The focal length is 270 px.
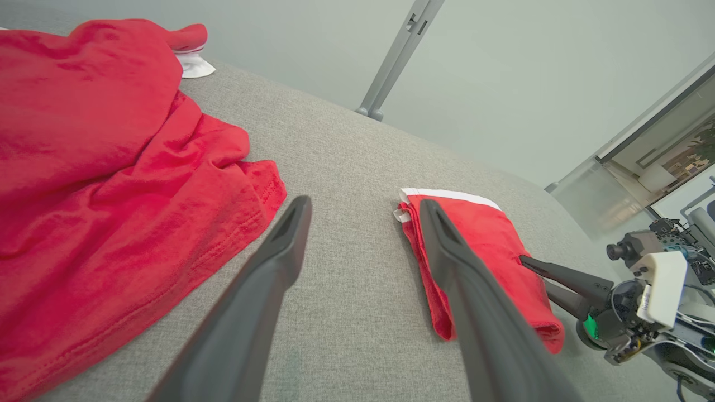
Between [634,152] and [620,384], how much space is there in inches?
172.26

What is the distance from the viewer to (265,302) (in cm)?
6.7

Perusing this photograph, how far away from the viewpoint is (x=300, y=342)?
176 millimetres

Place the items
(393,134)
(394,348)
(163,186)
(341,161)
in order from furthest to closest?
(393,134), (341,161), (394,348), (163,186)

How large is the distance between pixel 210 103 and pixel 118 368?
240 mm

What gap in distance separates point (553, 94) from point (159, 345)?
1073mm

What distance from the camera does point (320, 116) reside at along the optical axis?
371mm

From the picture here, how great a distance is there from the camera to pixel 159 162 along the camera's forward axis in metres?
0.184

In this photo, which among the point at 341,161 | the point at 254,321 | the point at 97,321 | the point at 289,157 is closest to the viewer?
the point at 254,321

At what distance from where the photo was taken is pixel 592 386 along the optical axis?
0.277 meters

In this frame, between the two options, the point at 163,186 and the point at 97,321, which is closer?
the point at 97,321

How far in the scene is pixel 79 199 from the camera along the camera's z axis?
0.147 metres

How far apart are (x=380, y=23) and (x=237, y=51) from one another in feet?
1.079

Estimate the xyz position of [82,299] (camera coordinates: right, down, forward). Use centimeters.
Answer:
(-13.6, 5.3, 12.7)

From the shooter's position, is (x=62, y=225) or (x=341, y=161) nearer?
(x=62, y=225)

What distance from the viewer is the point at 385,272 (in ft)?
0.777

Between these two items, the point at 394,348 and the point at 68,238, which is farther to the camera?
the point at 394,348

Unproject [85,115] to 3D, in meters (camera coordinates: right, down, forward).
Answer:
(-0.175, -0.049, 0.167)

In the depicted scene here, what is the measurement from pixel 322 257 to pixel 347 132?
20.2 centimetres

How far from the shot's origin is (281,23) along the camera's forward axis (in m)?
0.581

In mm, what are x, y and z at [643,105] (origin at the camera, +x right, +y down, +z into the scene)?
(1017, -308, 915)

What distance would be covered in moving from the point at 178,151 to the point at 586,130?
1.261 metres

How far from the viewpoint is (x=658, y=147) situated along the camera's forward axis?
308.2cm
